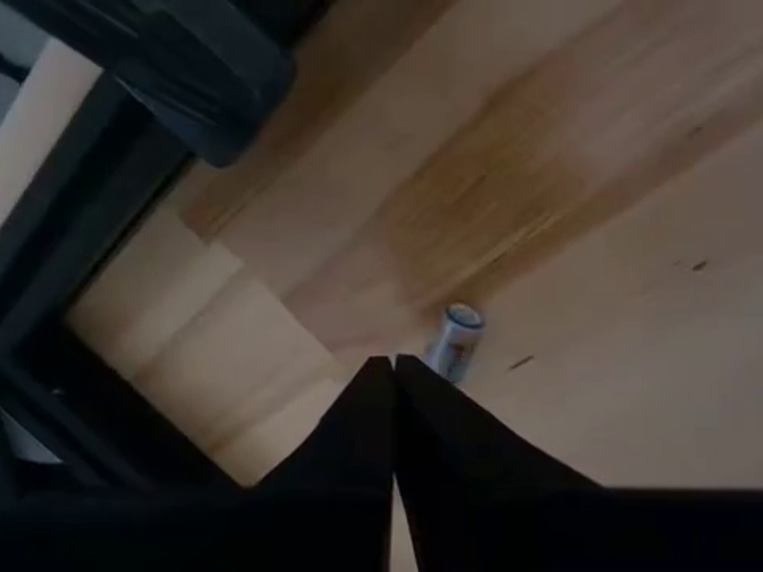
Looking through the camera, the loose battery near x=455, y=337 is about 12 cm away.
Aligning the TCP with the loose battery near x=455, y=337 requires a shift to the right.
